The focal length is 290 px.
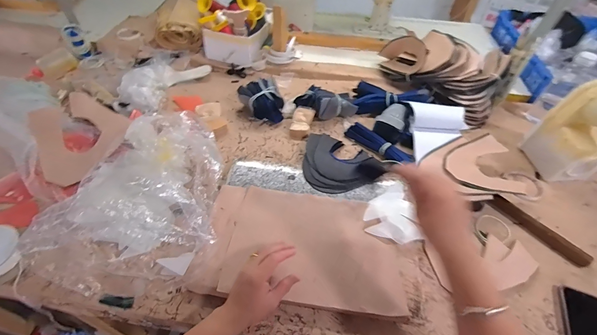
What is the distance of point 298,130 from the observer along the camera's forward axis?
75.2cm

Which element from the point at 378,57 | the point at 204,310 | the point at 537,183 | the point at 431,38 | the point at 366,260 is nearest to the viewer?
the point at 204,310

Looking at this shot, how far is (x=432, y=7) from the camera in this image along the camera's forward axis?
6.952 ft

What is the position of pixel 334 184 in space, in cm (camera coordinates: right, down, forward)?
(7.7, 3.7, 62.0)

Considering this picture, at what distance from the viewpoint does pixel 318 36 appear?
3.430 feet

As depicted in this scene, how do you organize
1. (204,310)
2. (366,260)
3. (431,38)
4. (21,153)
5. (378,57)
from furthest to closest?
(378,57) > (431,38) > (21,153) > (366,260) > (204,310)

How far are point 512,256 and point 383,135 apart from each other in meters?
0.36

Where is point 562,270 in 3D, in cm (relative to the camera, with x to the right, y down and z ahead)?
(48.5, 18.9, 53.2)

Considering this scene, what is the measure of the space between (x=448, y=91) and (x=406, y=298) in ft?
1.98

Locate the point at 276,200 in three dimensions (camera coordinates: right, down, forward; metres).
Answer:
(-0.045, 0.068, 0.593)

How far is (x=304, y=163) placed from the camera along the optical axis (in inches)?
26.33

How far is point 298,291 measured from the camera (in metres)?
0.48

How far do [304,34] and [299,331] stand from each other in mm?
947

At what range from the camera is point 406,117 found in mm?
763

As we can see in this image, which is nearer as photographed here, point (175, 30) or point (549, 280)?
point (549, 280)

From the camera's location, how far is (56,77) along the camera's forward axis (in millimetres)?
900

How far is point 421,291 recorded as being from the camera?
0.49 metres

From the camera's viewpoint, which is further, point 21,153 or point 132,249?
point 21,153

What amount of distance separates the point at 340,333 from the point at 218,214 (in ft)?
0.99

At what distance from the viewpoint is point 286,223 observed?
1.871ft

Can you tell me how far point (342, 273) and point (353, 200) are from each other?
15.7 centimetres

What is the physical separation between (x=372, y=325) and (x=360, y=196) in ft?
0.80

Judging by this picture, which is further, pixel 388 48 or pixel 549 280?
pixel 388 48
